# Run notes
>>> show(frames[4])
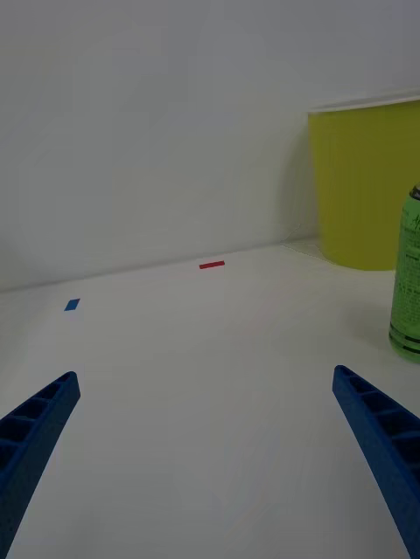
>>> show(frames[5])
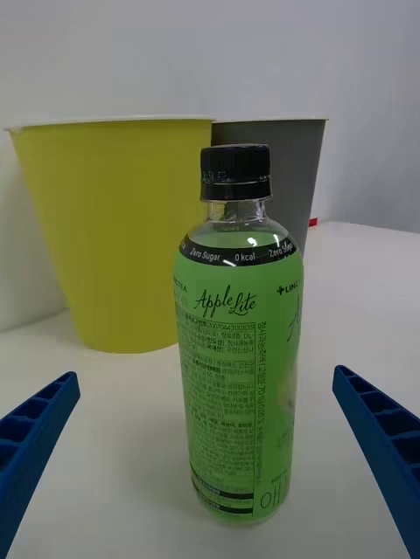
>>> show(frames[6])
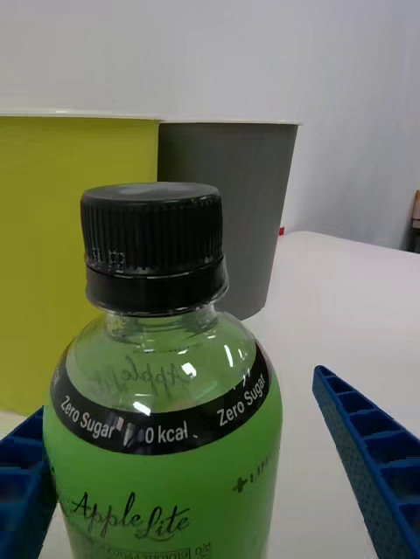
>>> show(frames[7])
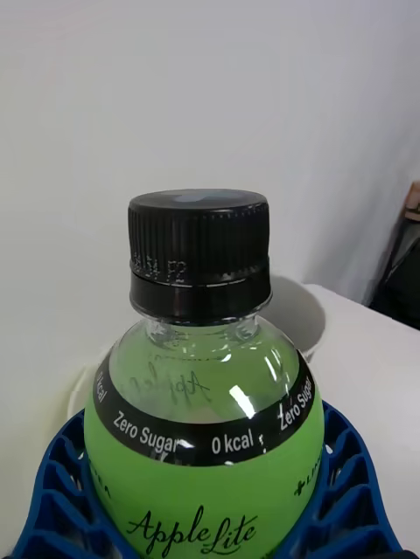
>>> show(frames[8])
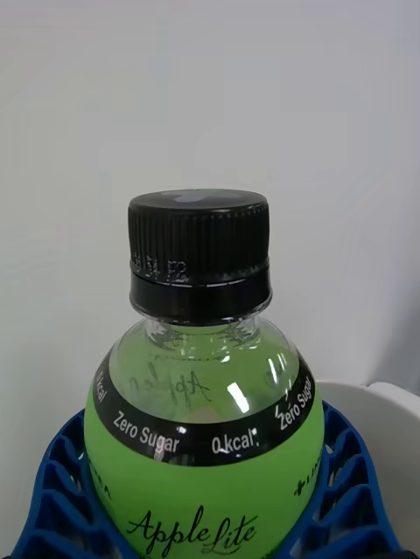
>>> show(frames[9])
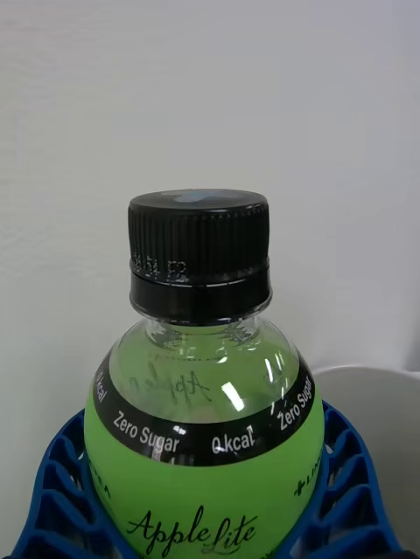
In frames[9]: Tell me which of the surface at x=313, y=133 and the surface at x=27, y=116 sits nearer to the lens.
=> surface at x=27, y=116
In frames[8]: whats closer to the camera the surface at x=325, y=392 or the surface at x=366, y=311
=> surface at x=325, y=392
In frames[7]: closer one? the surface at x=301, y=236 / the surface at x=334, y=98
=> surface at x=334, y=98
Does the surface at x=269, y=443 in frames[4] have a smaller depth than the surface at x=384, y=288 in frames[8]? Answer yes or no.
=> yes
